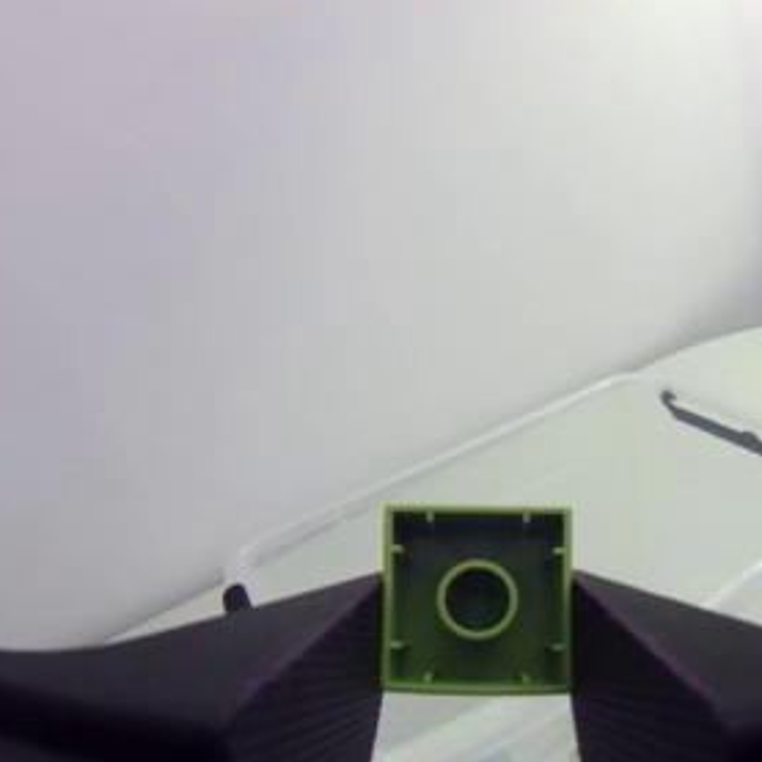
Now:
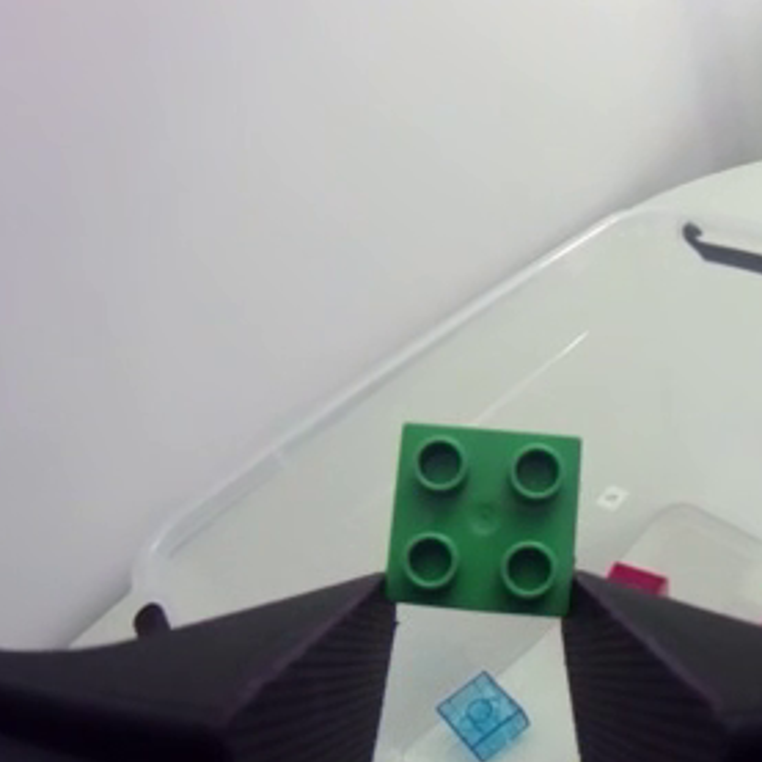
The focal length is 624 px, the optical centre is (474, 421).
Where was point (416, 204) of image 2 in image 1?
[484, 330]
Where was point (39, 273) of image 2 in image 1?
[169, 333]
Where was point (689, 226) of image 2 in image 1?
[666, 392]
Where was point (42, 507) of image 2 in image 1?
[133, 517]
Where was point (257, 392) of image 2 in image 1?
[327, 463]
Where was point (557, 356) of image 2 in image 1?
[550, 477]
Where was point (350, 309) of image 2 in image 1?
[416, 409]
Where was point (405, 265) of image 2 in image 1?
[468, 380]
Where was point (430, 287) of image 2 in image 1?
[486, 401]
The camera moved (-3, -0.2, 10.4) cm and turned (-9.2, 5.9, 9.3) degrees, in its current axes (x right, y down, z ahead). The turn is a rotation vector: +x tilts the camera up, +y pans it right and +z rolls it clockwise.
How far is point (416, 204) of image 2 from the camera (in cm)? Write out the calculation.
Same point in image 1: (484, 330)
Lens distortion: too large to triangulate
Depth by eye ~ 56.2 cm
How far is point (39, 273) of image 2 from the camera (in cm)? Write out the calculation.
Same point in image 1: (169, 333)
Lens distortion: too large to triangulate
Depth by eye ~ 35.4 cm
